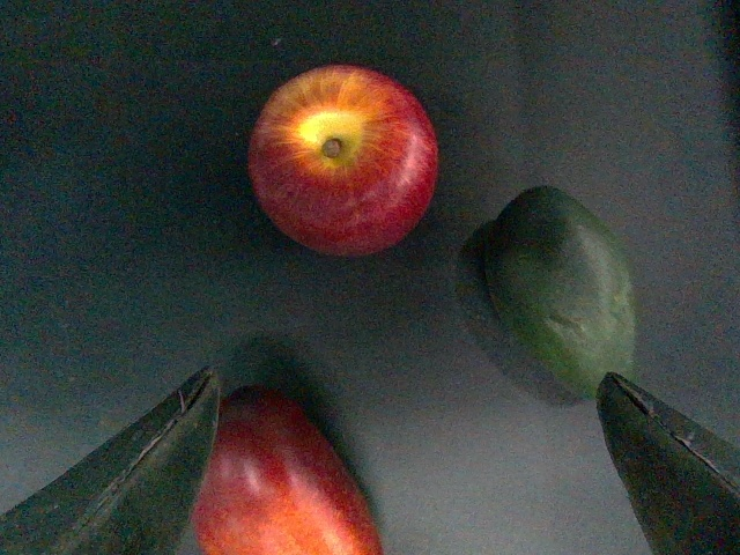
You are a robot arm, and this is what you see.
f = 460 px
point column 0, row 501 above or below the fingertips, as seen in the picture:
below
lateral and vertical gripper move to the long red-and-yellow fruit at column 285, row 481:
4.1cm to the left and 8.5cm down
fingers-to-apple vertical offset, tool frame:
2.4cm up
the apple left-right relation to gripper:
left
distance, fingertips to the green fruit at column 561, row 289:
11.2cm
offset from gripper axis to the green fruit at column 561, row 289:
6.9cm to the right and 2.6cm down
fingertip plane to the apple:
9.8cm
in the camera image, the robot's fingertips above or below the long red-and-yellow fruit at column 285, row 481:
above
